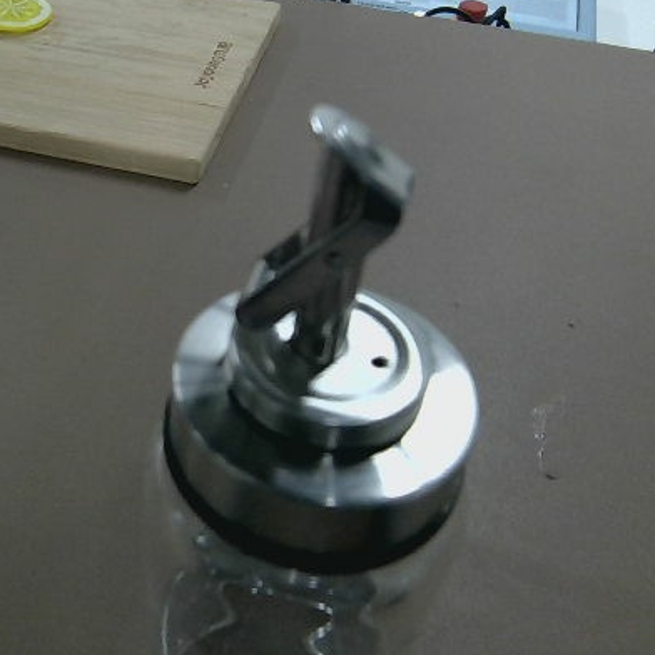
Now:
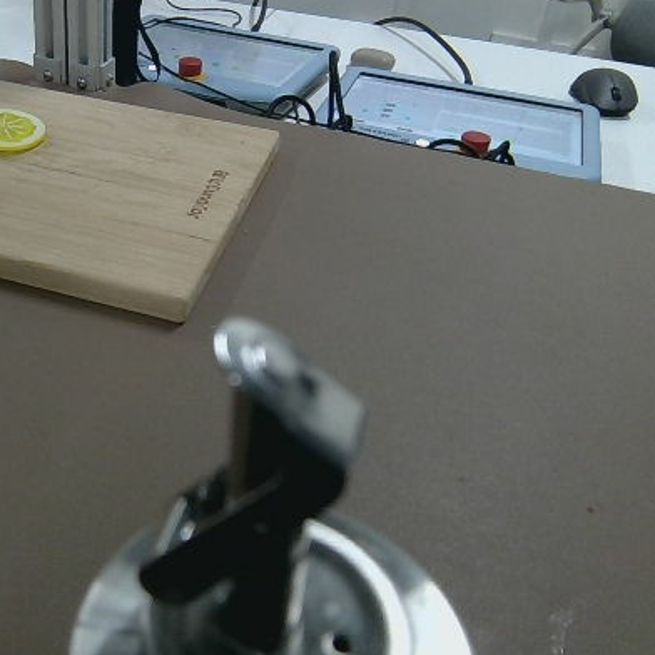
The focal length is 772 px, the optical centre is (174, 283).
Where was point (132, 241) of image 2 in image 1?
[145, 110]
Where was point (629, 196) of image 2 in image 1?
[621, 53]
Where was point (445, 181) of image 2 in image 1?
[442, 45]
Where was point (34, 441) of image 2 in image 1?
[69, 288]
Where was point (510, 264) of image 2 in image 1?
[504, 120]
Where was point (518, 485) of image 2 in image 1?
[507, 308]
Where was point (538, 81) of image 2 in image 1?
out of view
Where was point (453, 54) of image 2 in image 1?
out of view
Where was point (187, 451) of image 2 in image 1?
[208, 292]
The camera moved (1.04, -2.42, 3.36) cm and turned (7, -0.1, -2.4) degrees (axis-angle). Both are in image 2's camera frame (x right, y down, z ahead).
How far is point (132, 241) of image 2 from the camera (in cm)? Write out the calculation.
In image 1: (145, 110)
Lens distortion: small
Without the rotation = (145, 110) rotated by (-7, 0.1, 2.4) degrees = (152, 206)
Shift in y = 206 - 241 = -35 px
Pixels from centre = 206 - 283 = -77 px
Depth = (focal length × move down - pixels from centre × move ahead) / shift = (772 × (-2.42) - (-77) × 3.36) / (-35) = (-1868.24 - (-258.72)) / (-35) = -1609.52 / (-35) = 46.0 cm
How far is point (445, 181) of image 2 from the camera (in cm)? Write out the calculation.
In image 1: (442, 45)
Lens distortion: small
Without the rotation = (442, 45) rotated by (-7, 0.1, 2.4) degrees = (443, 156)
Shift in y = 156 - 181 = -25 px
Pixels from centre = 156 - 283 = -127 px
Depth = (focal length × move down - pixels from centre × move ahead) / shift = (772 × (-2.42) - (-127) × 3.36) / (-25) = (-1868.24 - (-426.72)) / (-25) = -1441.52 / (-25) = 57.7 cm
